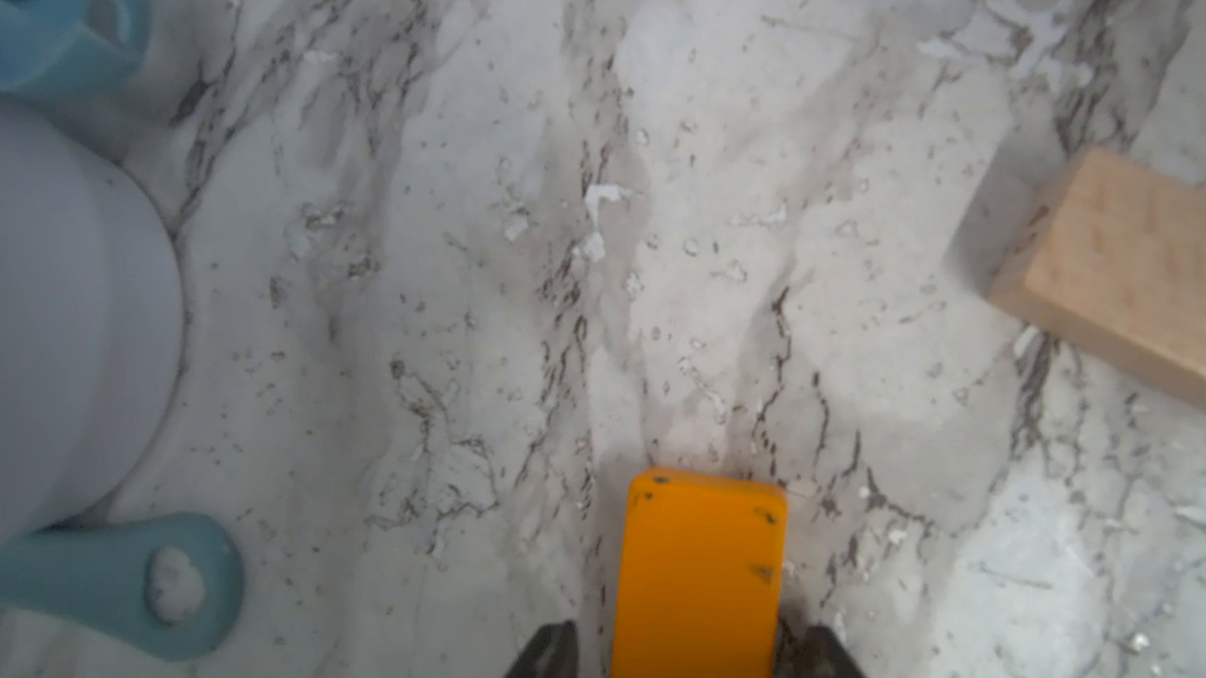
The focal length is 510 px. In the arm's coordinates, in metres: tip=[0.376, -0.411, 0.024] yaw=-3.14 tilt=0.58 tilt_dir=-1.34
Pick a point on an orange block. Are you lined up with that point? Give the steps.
Orange block: pixel (696, 602)
Where the gripper would land: (679, 646)
Error right in the picture ≈ 0.006 m
Error up in the picture ≈ 0.013 m
Picture right, in the arm's axes = (cos(yaw), sin(yaw)) = (cos(-3.14), sin(-3.14)) = (-1.000, -0.002)
Picture up, in the arm's axes = (-sin(yaw), cos(yaw)) = (0.002, -1.000)
Move = error right × picture right + error up × picture up = 0.006 × (-1.000, -0.002) + 0.013 × (0.002, -1.000) = (-0.006, -0.013) m
Goal = tip + move = (0.376, -0.411) + (-0.006, -0.013) = (0.370, -0.424) m
Length of the move = √((-0.006)² + (-0.013)²) = 0.014 m
Lined up (within 0.02 m)? 0.014 < 0.02, so yes
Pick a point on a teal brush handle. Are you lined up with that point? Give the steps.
Teal brush handle: pixel (144, 577)
Where the gripper would land: (679, 646)
Error right in the picture ≈ -0.128 m
Error up in the picture ≈ 0.004 m
Picture right, in the arm's axes = (cos(yaw), sin(yaw)) = (cos(-3.14), sin(-3.14)) = (-1.000, -0.002)
Picture up, in the arm's axes = (-sin(yaw), cos(yaw)) = (0.002, -1.000)
Move = error right × picture right + error up × picture up = -0.128 × (-1.000, -0.002) + 0.004 × (0.002, -1.000) = (0.128, -0.004) m
Goal = tip + move = (0.376, -0.411) + (0.128, -0.004) = (0.504, -0.415) m
Length of the move = √(0.128² + (-0.004)²) = 0.128 m
Lined up (within 0.02 m)? 0.128 ≥ 0.02, so no
